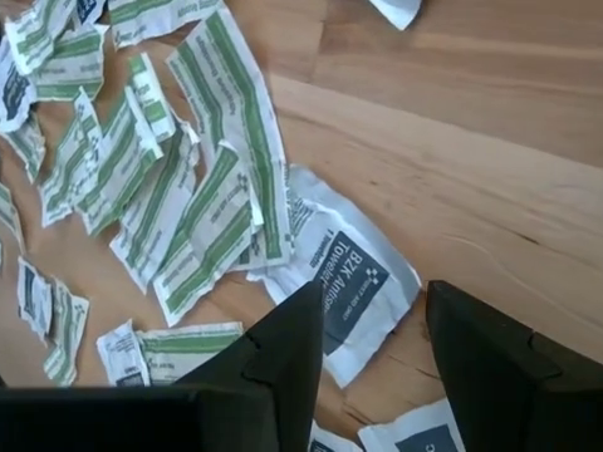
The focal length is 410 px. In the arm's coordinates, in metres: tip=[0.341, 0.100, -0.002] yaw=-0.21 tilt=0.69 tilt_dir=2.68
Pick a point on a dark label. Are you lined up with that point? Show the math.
Dark label: pixel (354, 295)
Going straight down, the gripper lands at: (394, 289)
Offset right in the picture ≈ -0.013 m
Offset up in the picture ≈ -0.004 m
Picture right, in the arm's axes = (cos(yaw), sin(yaw)) = (cos(-0.21), sin(-0.21)) = (0.978, -0.208)
Picture up, in the arm's axes = (-sin(yaw), cos(yaw)) = (0.208, 0.978)
Move = offset right × picture right + offset up × picture up = -0.013 × (0.978, -0.208) + (-0.004) × (0.208, 0.978) = (-0.014, -0.001) m
New position = tip + move = (0.341, 0.100) + (-0.014, -0.001) = (0.327, 0.099) m
Length of the move = √((-0.014)² + (-0.001)²) = 0.014 m
Lined up (within 0.02 m)? 0.014 < 0.02, so yes
